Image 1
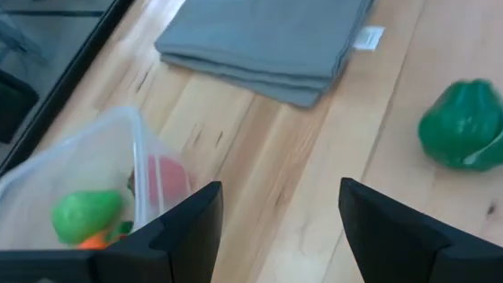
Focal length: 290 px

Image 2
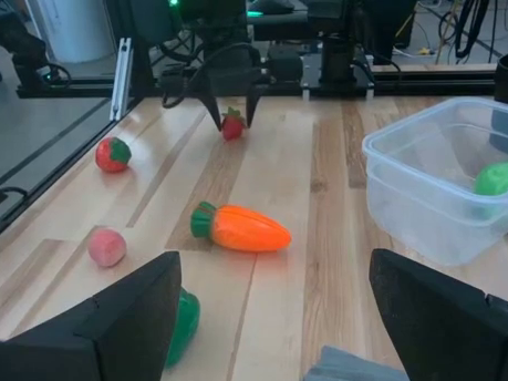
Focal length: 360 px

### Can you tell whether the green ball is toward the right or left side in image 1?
Left

